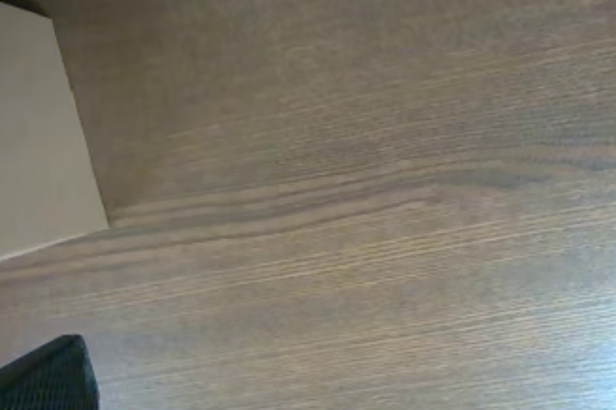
Query: If this image were projected onto a see-through screen, is the box at (29, 202) on the left or right for viewers behind the screen? Return JSON.
Result: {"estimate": "right"}
Query: Going by the picture, should the box at (29, 202) be shifted right or left to make it more off-centre? Return JSON.
Result: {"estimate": "left"}
